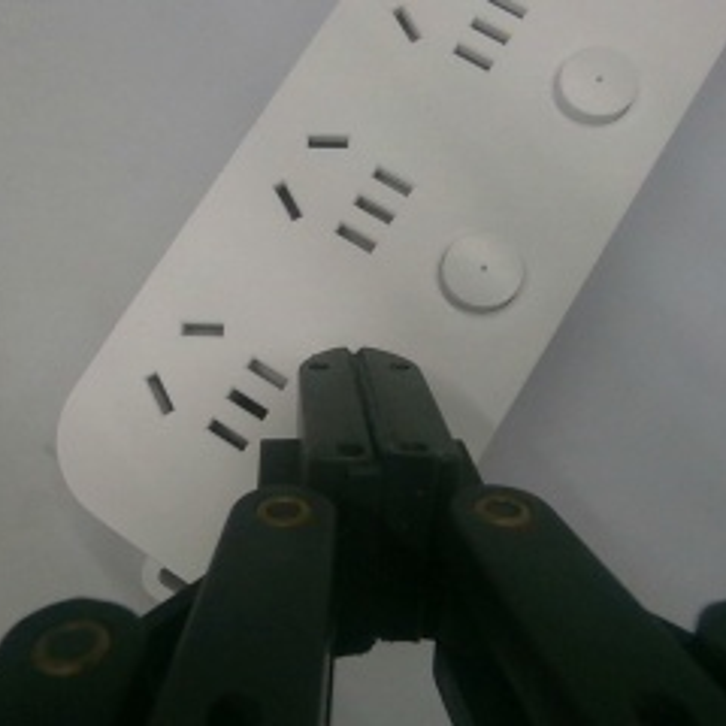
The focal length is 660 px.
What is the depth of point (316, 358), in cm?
11.3
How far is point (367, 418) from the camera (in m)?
0.08
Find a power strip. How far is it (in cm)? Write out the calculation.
Pixel: (397, 231)
Edges: (246, 141), (543, 344)
Size in pixels = √((543 − 246)² + (344 − 141)²) = 360 px
Physical size ≈ 6.5 cm
Depth = focal length × physical size / size in pixels = 660 × 6.5 / 360 = 11.9 cm
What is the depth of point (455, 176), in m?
0.12
